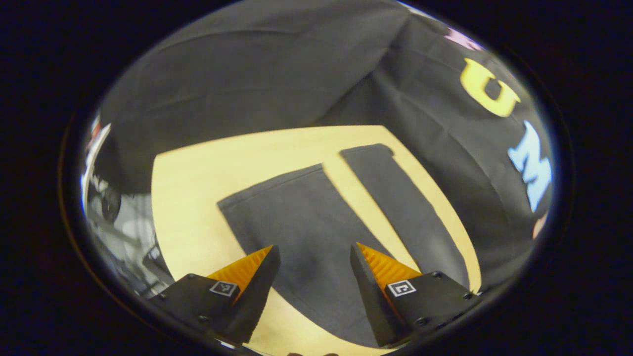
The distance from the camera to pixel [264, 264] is 10.4 cm.
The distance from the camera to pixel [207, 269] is 14.4 cm.
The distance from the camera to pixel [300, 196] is 26.6 cm.
